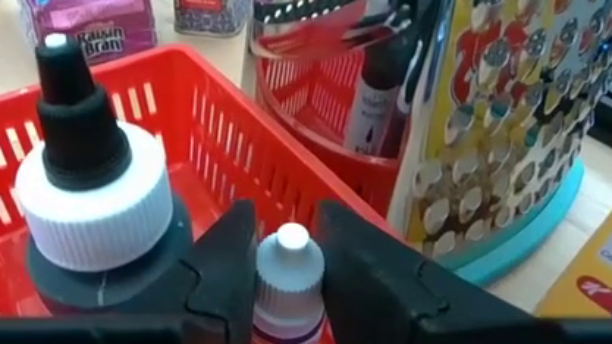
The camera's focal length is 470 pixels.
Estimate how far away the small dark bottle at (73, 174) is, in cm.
7.9
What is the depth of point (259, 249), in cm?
9.3
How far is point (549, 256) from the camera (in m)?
0.18
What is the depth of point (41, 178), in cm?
7.9
